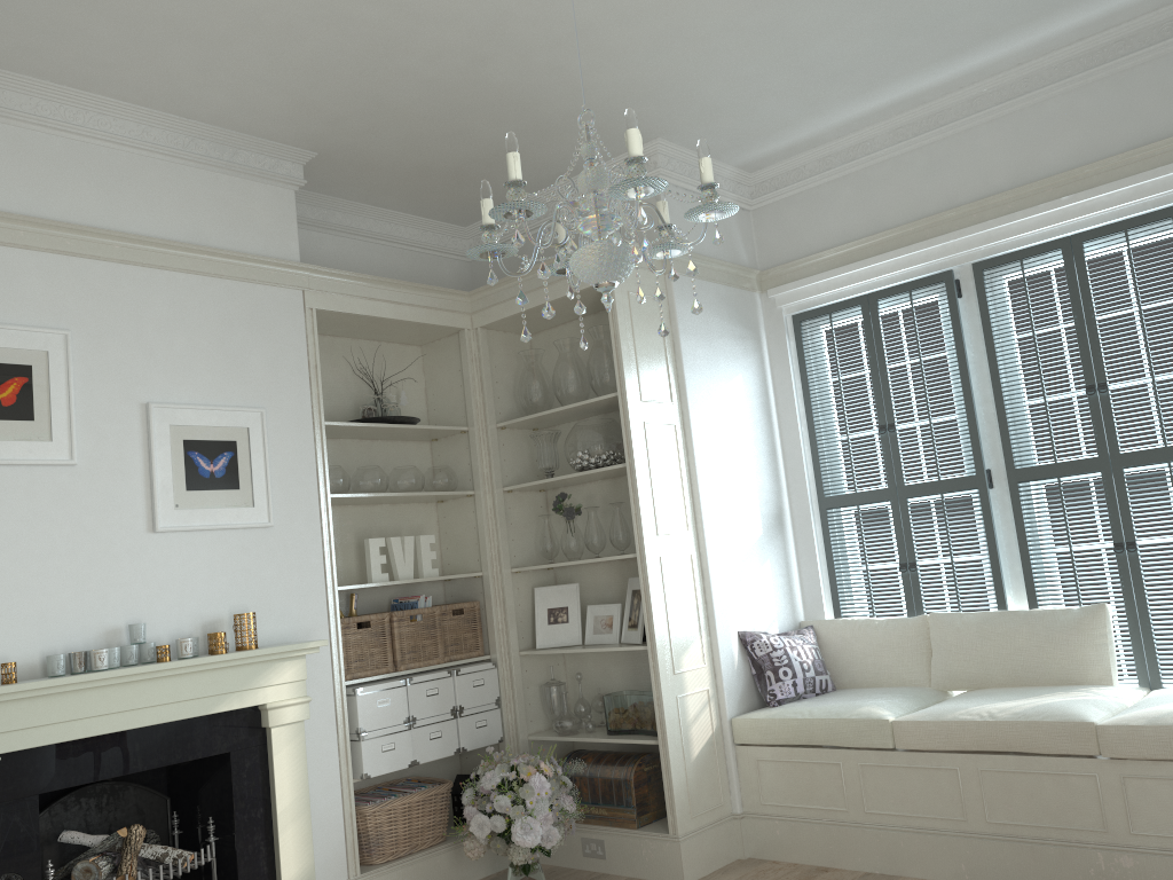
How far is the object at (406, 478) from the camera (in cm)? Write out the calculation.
Opposite edges: (389, 478), (424, 478)
Actual span ≈ 17.3 cm
Span in pixels = 424 - 389 = 35 px
Focal length ≈ 1020 px
Depth = focal length × actual span / span in pixels = 1020 × 17.3 / 35 = 504.2 cm
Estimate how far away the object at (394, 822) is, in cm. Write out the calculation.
Opposite edges: (391, 781), (391, 855)
Actual span ≈ 33.3 cm
Span in pixels = 855 - 781 = 74 px
Depth = focal length × actual span / span in pixels = 1020 × 33.3 / 74 = 459.0 cm
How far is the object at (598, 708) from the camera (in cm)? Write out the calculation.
Opposite edges: (597, 690), (599, 726)
Actual span ≈ 17.5 cm
Span in pixels = √((599 - 597)² + (726 - 690)²) = 36 px
Depth = focal length × actual span / span in pixels = 1020 × 17.5 / 36 = 495.8 cm
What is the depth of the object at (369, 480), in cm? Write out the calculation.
Opposite edges: (352, 479), (387, 479)
Actual span ≈ 17.0 cm
Span in pixels = 387 - 352 = 35 px
Depth = focal length × actual span / span in pixels = 1020 × 17.0 / 35 = 495.4 cm
